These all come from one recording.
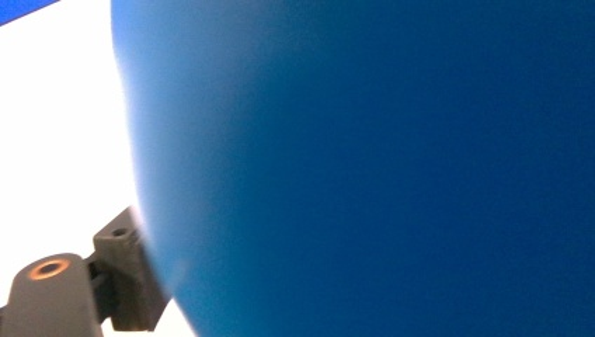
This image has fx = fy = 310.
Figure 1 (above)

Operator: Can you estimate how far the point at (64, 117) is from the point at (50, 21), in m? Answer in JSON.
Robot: {"value_m": 0.150}
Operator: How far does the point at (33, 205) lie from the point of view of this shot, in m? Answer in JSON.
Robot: {"value_m": 0.182}
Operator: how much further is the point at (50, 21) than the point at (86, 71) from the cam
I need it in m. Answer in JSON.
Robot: {"value_m": 0.045}
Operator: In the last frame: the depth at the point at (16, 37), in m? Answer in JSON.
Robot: {"value_m": 0.285}
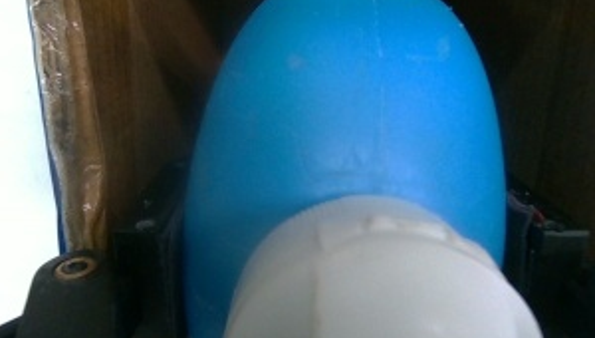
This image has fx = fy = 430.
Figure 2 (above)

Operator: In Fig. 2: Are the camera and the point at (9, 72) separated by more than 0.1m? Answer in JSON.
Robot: {"value": true}
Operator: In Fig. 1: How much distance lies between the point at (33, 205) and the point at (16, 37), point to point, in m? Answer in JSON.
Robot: {"value_m": 0.207}
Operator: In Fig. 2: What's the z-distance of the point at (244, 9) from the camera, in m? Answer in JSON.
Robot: {"value_m": 0.218}
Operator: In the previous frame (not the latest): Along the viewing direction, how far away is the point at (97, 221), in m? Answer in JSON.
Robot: {"value_m": 0.177}
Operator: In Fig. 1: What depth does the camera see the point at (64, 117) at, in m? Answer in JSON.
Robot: {"value_m": 0.226}
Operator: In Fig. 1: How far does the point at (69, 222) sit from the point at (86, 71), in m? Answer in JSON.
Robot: {"value_m": 0.146}
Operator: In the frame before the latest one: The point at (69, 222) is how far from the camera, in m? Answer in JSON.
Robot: {"value_m": 0.176}
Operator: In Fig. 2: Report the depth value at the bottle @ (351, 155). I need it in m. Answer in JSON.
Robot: {"value_m": 0.068}
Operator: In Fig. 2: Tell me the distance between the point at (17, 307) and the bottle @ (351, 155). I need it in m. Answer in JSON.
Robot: {"value_m": 0.273}
